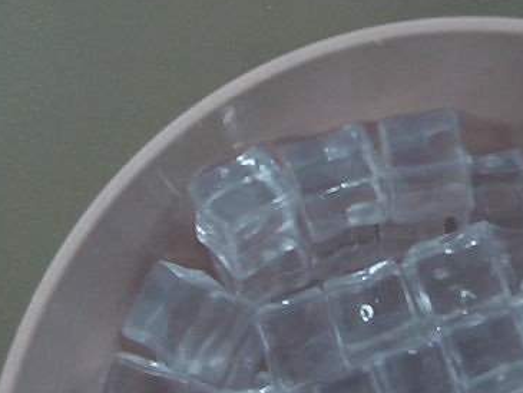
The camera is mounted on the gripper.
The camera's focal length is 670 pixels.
How long would the ice near (195, 327) be if I held it up to a ruler? Tell me briefly.
Answer: Roughly 3.3cm.
Any idea how wide the ice near (195, 327) is? Tell me briefly.
Answer: 2.3cm wide.
